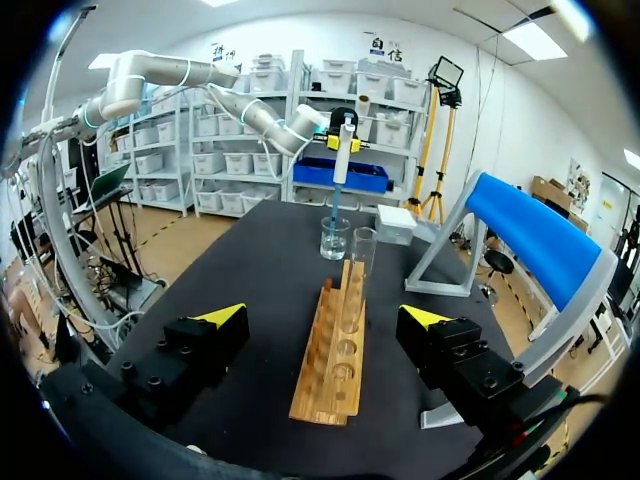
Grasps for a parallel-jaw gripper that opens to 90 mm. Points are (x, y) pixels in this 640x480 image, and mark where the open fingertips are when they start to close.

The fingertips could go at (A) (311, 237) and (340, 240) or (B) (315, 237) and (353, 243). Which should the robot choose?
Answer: B

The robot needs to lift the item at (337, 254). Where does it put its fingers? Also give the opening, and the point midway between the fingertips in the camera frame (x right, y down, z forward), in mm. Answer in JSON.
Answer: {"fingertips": [[318, 236], [349, 243]], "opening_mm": 74, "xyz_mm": [21, 13, 472]}

